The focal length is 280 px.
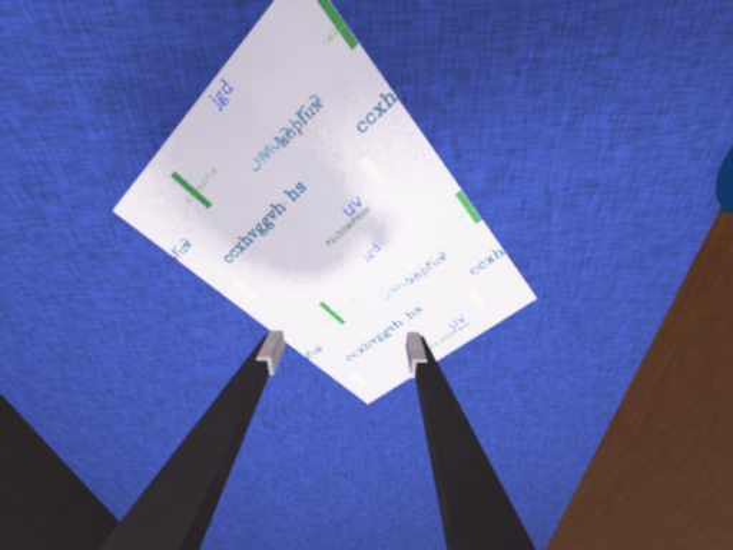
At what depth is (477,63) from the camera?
18.3 centimetres

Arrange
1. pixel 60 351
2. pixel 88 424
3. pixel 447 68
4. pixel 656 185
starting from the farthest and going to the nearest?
pixel 88 424
pixel 60 351
pixel 656 185
pixel 447 68

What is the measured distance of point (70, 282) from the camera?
24.4 centimetres

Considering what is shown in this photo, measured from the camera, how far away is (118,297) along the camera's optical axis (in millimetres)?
252

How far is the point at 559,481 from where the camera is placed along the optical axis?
416 millimetres

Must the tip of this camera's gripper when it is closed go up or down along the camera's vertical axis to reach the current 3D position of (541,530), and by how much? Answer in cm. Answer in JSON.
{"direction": "down", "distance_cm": 40.3}

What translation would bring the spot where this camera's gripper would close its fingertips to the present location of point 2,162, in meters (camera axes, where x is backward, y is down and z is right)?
(-0.056, -0.111, -0.245)

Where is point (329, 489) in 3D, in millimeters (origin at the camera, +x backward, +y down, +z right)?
(-404, 304, -52)

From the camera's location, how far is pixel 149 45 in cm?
17.3

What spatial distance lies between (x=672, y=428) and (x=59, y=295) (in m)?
2.77

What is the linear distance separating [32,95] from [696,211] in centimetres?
49.2

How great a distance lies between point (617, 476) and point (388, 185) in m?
2.86

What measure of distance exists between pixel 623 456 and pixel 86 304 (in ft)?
9.08

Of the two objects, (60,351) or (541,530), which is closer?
(60,351)

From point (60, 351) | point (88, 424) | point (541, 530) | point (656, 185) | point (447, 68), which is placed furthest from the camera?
point (541, 530)

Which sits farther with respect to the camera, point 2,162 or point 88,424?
point 88,424

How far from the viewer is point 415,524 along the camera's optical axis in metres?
0.46

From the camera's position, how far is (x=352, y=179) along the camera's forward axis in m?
0.21

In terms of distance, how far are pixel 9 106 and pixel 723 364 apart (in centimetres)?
256.5

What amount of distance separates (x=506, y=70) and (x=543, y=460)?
1.518 feet

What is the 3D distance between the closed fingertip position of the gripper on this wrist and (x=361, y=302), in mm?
120

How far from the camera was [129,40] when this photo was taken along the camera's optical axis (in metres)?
0.17

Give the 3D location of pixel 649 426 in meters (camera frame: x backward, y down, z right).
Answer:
(-1.725, 0.915, 1.714)

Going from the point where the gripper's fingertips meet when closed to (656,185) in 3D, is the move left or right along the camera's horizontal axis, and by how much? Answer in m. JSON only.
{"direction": "right", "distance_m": 0.238}

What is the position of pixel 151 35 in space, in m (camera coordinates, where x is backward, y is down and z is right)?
(-0.171, -0.144, -0.129)

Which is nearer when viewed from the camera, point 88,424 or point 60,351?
point 60,351

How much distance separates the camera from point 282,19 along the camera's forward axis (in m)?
0.17
